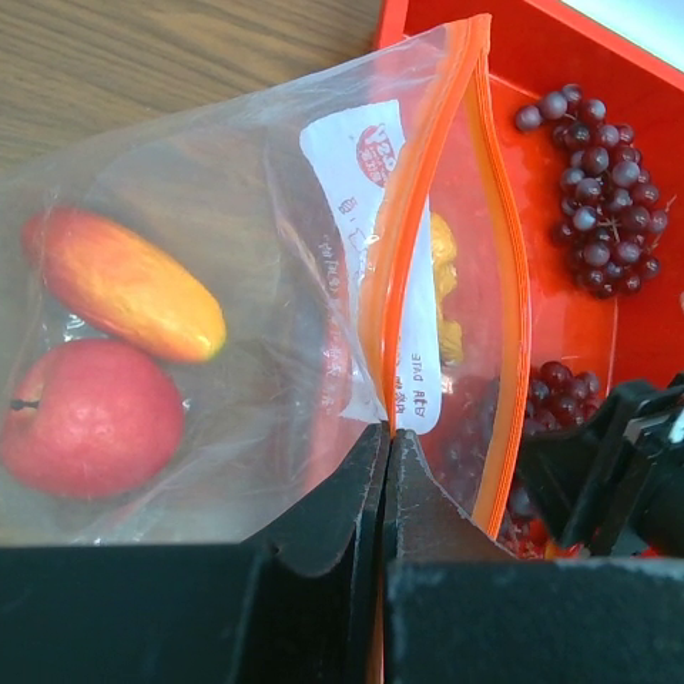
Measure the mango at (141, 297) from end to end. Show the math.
Physical size ≈ 12.6 cm
Endpoints: (26, 222), (219, 348)
Apparent size = √((219 − 26)² + (348 − 222)²) = 230 px
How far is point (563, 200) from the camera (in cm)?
45.3
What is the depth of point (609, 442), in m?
0.26
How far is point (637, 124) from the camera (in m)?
0.48
